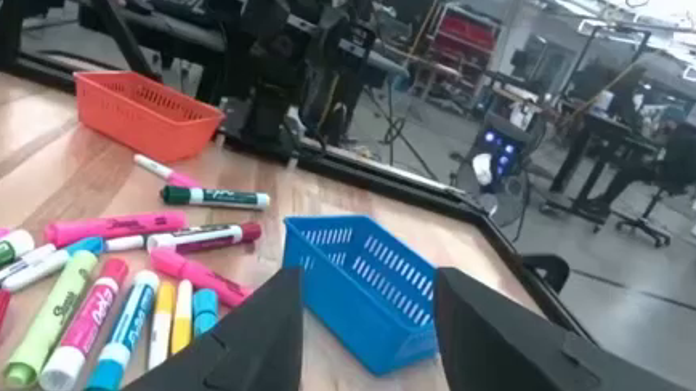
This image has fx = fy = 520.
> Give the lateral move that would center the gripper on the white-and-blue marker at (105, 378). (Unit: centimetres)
left 12.5
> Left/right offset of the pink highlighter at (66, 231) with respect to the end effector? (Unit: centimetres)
left 20.0
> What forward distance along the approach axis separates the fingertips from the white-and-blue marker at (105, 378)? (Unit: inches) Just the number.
5.1
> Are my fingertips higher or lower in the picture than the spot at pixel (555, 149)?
Lower
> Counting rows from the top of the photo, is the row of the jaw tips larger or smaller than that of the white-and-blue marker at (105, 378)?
Smaller
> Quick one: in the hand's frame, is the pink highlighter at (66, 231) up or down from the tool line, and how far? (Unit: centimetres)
down 10.6
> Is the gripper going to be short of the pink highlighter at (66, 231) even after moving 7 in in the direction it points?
Yes
